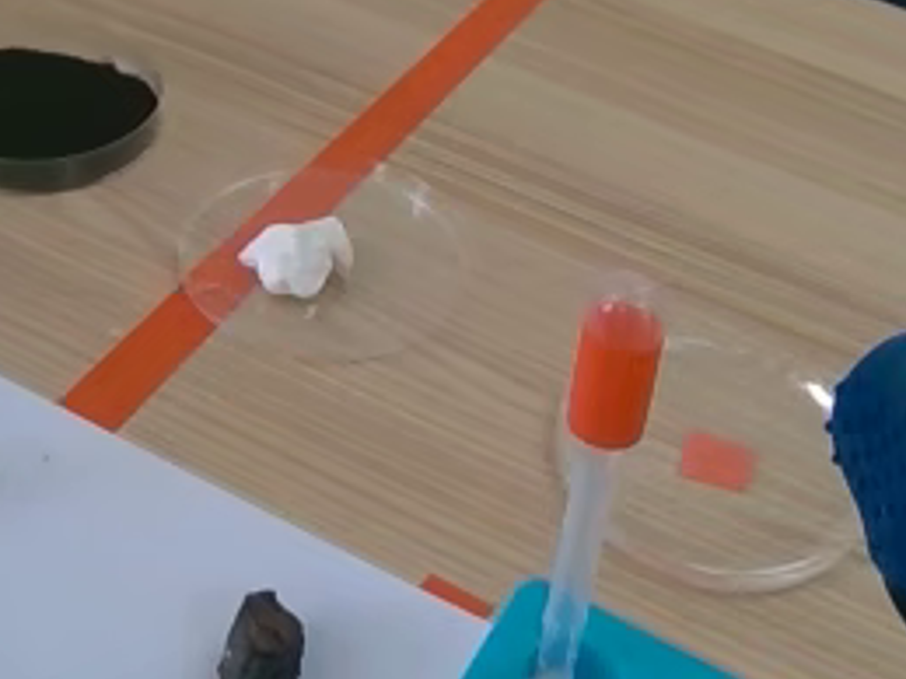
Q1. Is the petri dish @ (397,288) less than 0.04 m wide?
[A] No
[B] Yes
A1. [A]

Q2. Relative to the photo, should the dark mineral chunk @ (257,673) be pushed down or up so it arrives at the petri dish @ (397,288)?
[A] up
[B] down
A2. [A]

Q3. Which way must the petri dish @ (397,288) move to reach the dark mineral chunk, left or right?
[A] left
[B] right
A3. [A]

